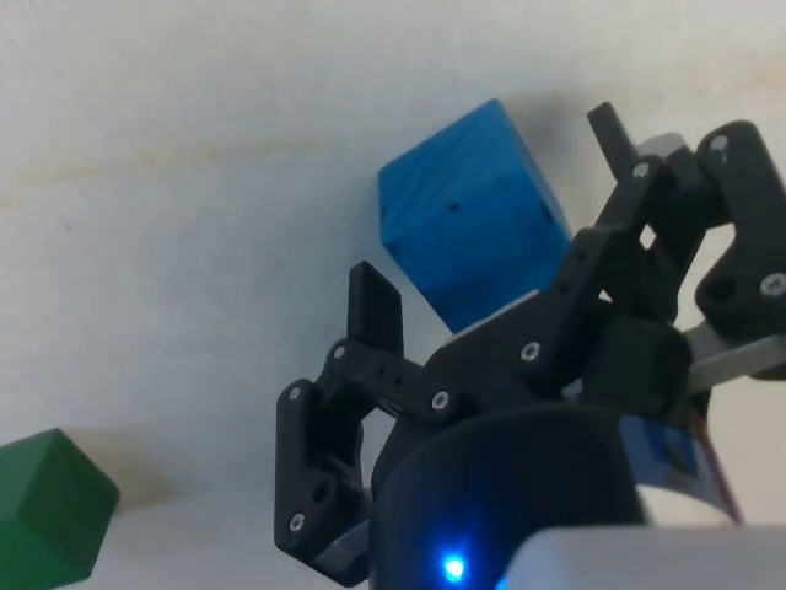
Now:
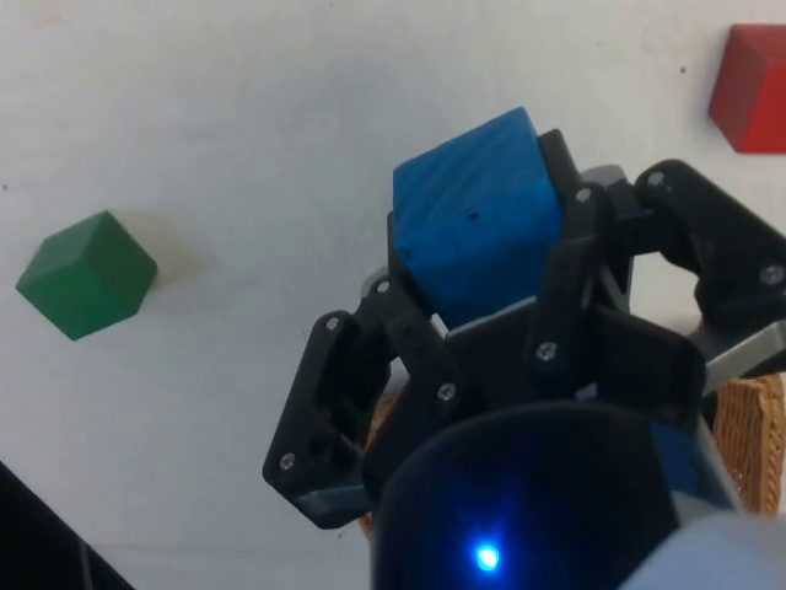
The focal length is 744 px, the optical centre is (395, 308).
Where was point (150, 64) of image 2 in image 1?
[133, 266]
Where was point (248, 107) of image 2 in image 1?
[262, 319]
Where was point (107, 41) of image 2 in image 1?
[74, 237]
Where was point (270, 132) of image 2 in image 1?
[288, 346]
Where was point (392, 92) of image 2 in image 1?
hidden
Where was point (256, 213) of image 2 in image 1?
[257, 434]
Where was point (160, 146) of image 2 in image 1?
[137, 359]
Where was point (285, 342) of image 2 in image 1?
[279, 570]
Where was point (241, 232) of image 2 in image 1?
[235, 455]
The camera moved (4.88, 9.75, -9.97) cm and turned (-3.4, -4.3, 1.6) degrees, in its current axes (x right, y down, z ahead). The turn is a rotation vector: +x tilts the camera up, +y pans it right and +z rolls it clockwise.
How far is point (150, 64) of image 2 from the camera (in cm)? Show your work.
Same point in image 1: (133, 266)
Lens distortion: small
Corrected for the turn = (133, 266) rotated by (3.4, 4.3, -1.6) degrees = (192, 229)
Parallax in y = 229 − 64 = 165 px
Pixels from centre = 229 − 308 = -79 px
Depth = (focal length × move down − pixels from centre × move ahead) / parallax = (744 × 9.75 − (-79) × (-9.97)) / 165 = (7254 − 787.63) / 165 = 6466.37 / 165 = 39.2 cm
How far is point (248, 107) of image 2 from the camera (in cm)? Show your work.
Same point in image 1: (262, 319)
Lens distortion: small
Corrected for the turn = (262, 319) rotated by (3.4, 4.3, -1.6) degrees = (319, 278)
Parallax in y = 278 − 107 = 171 px
Pixels from centre = 278 − 308 = -30 px
Depth = (focal length × move down − pixels from centre × move ahead) / parallax = (744 × 9.75 − (-30) × (-9.97)) / 171 = (7254 − 299.1) / 171 = 6954.9 / 171 = 40.7 cm
